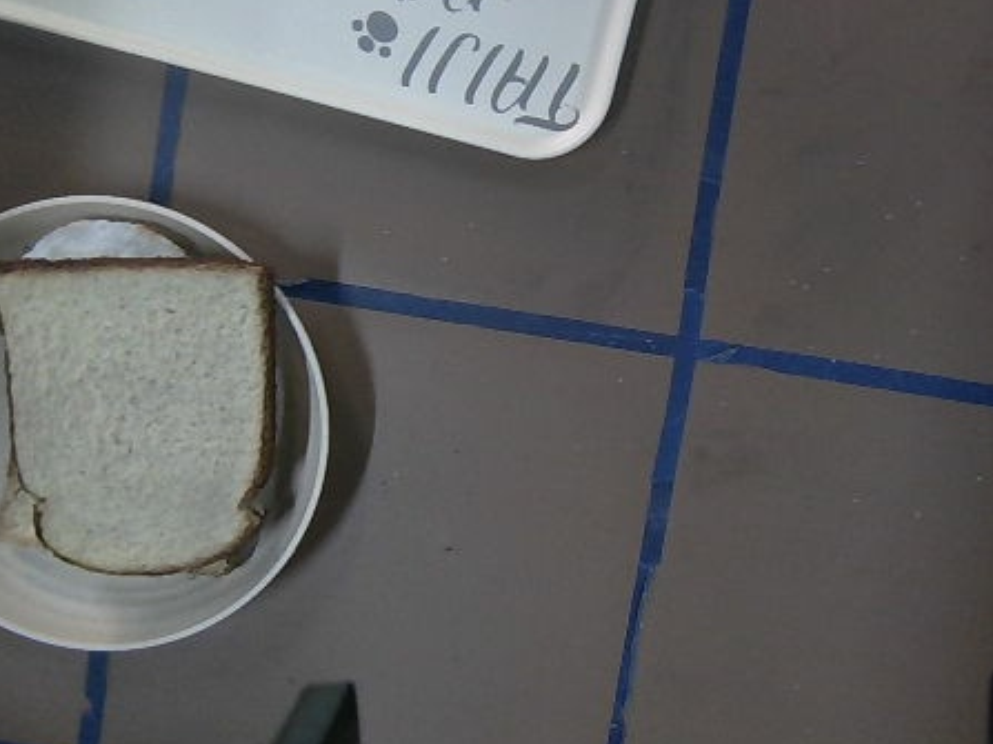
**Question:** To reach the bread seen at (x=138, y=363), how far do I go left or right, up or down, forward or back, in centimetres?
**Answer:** left: 20.1 cm, up: 1.3 cm, forward: 27.3 cm

